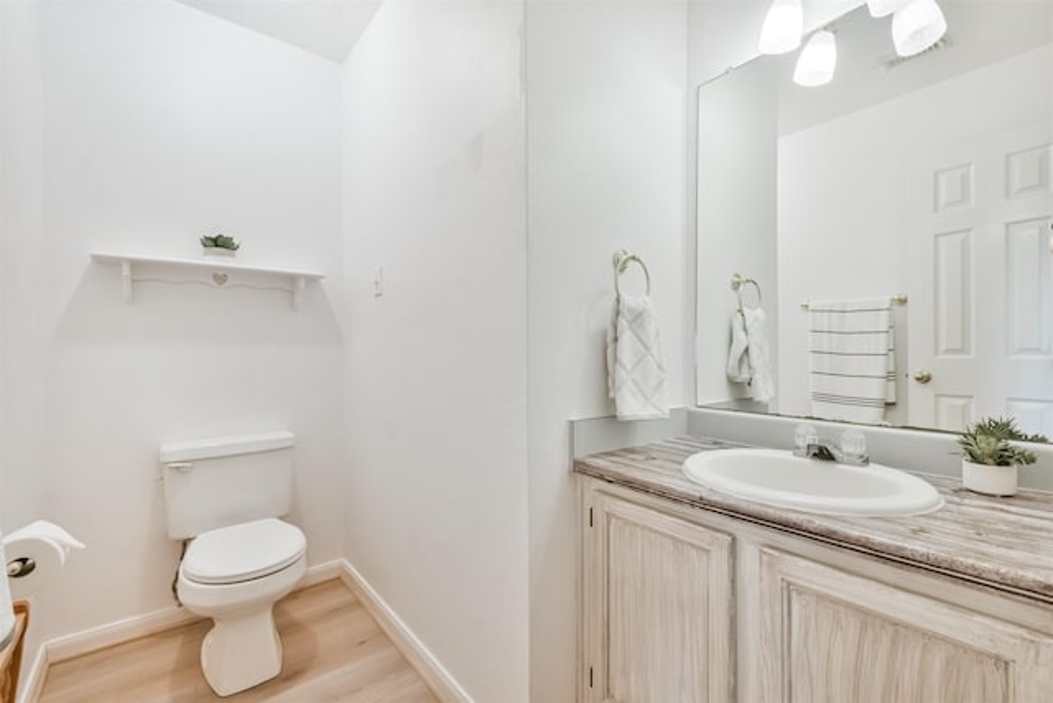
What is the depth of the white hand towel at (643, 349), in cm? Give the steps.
Edges: (631, 295), (640, 419)
True size ≈ 34.7 cm
Size in pixels = √((640 − 631)² + (419 − 295)²) = 124 px
Focal length ≈ 460 px
Depth = focal length × true size / size in pixels = 460 × 34.7 / 124 = 128.7 cm
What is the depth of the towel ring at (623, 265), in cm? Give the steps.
Edges: (618, 250), (618, 293)
True size ≈ 12.6 cm
Size in pixels = 293 − 250 = 43 px
Depth = focal length × true size / size in pixels = 460 × 12.6 / 43 = 134.8 cm
